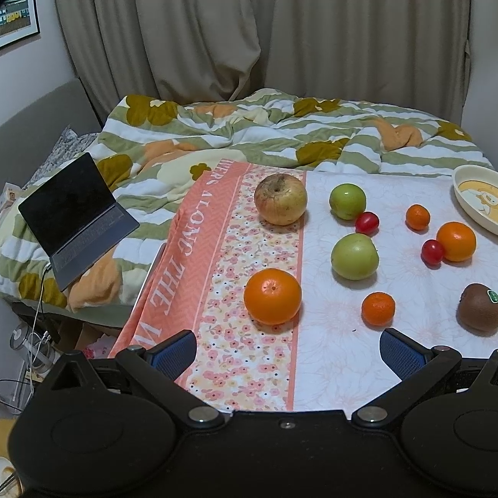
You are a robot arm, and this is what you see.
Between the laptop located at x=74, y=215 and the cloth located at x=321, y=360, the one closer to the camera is the cloth.
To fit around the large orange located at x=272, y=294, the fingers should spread 5.8 cm.
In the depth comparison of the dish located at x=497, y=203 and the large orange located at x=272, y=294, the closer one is the large orange.
